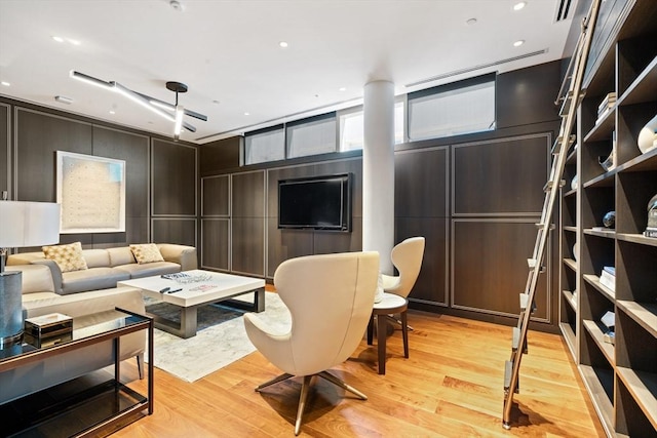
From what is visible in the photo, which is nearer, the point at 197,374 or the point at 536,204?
the point at 197,374

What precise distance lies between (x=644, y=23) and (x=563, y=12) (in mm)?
1352

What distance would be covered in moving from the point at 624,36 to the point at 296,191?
4.33 meters

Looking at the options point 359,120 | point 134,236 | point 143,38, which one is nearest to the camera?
point 143,38

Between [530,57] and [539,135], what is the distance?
0.82 meters

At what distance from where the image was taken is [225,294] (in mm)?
3467

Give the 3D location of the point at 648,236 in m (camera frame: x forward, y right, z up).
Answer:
(1.36, 1.38, -0.08)

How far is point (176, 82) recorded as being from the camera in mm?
3977

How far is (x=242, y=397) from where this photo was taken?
7.07ft

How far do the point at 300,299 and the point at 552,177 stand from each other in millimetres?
1742

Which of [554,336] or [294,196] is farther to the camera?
[294,196]

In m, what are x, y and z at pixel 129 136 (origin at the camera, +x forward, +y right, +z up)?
(5.90, -3.72, 1.54)

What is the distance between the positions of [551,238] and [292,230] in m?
3.73

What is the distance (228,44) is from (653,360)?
12.8ft

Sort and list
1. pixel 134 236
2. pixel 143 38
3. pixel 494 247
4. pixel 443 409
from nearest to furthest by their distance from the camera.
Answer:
pixel 443 409
pixel 143 38
pixel 494 247
pixel 134 236

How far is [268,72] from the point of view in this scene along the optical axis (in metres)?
3.73

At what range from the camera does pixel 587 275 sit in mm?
2305

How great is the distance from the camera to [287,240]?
18.4 ft

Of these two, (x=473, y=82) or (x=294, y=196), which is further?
(x=294, y=196)

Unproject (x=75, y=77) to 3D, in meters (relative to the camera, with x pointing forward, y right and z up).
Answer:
(3.32, -2.66, 1.49)

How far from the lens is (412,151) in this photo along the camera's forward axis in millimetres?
4242

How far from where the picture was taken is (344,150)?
504cm

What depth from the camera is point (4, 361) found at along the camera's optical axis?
1.41 m
